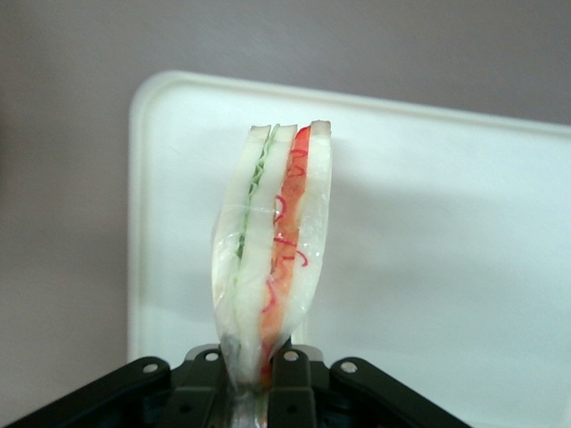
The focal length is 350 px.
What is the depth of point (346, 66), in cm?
23.0
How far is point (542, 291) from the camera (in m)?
0.264
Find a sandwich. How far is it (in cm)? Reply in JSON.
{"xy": [272, 245], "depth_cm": 14.0}
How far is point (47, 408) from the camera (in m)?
0.092
